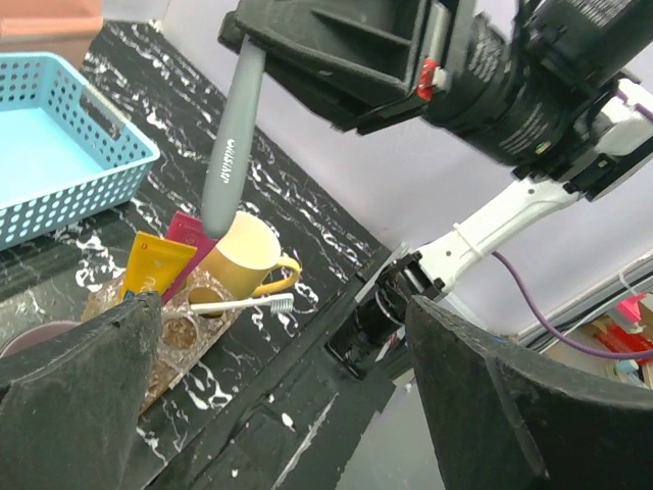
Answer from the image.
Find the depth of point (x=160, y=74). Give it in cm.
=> The camera is 82.8 centimeters from point (x=160, y=74).
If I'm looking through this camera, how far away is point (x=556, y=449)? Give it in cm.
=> I'd say 6.9 centimeters.
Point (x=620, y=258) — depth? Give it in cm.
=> Roughly 77.8 centimeters.
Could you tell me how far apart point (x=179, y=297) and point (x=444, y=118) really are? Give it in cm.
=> Around 26.3 centimeters.
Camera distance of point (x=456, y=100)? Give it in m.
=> 0.246 meters.
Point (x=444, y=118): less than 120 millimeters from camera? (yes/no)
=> No
